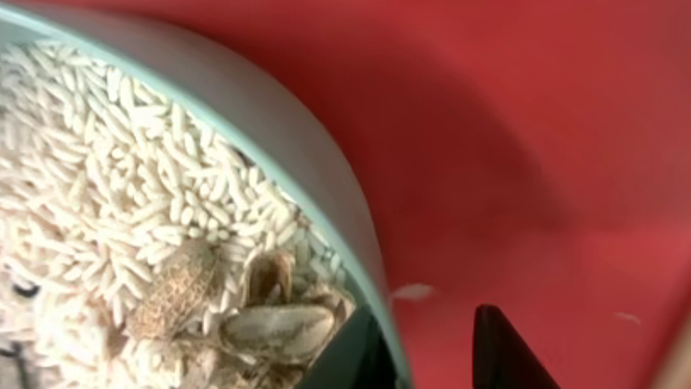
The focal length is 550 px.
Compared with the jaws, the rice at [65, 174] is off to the left.
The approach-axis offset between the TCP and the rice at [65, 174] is 24 millimeters.
